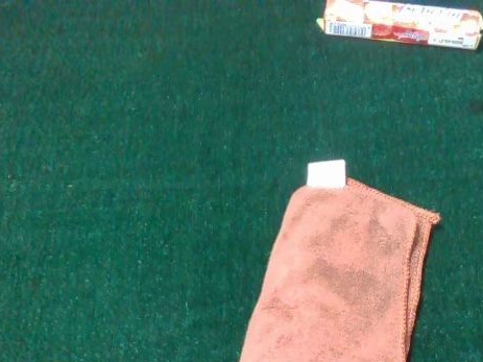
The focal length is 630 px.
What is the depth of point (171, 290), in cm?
41.5
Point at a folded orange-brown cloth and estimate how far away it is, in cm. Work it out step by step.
Location: (338, 322)
Edges: (257, 301), (412, 333)
Span in pixels = √((412 − 257)² + (333 − 301)²) = 158 px
Real span ≈ 9.7 cm
Distance from the camera = focal length × real span ÷ span in pixels = 630 × 9.7 ÷ 158 = 38.7 cm
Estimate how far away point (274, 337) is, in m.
0.362
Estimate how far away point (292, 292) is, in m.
0.378
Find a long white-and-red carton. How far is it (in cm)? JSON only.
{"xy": [403, 23], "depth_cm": 52.3}
